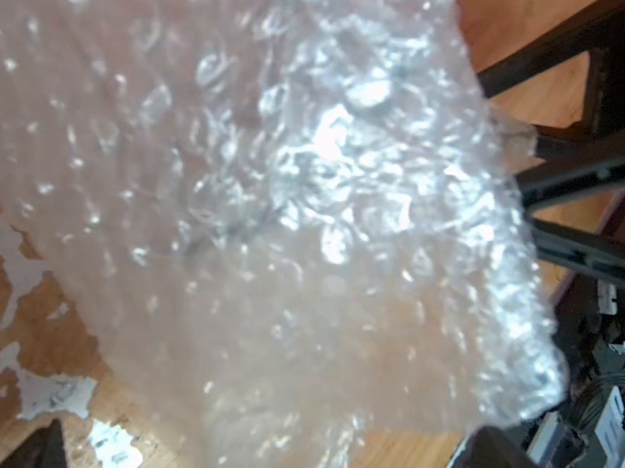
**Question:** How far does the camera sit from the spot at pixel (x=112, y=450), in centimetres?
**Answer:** 15.0 cm.

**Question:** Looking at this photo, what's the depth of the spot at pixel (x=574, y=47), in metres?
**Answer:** 0.175 m.

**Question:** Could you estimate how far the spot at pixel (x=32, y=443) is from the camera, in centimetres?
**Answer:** 8.6 cm.

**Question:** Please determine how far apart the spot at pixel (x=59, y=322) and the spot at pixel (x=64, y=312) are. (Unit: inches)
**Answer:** 0.1 in.

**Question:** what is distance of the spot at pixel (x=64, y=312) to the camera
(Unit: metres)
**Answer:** 0.142 m.

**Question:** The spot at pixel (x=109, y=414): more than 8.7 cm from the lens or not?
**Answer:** Yes.

